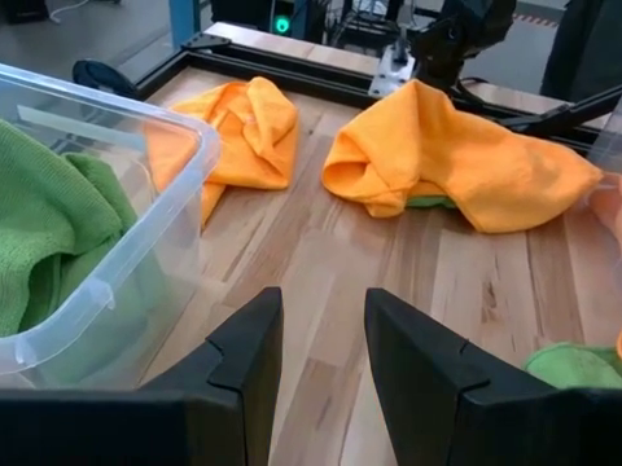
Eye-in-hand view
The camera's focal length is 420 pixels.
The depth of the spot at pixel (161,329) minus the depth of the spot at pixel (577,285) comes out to -10.3 centimeters.
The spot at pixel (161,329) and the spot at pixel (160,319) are 1.6 centimeters apart.
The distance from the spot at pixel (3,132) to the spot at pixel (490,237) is 43.2 centimeters.
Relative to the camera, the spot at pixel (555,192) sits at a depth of 45.8 centimeters.
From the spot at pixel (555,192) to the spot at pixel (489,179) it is 7.4 centimeters.
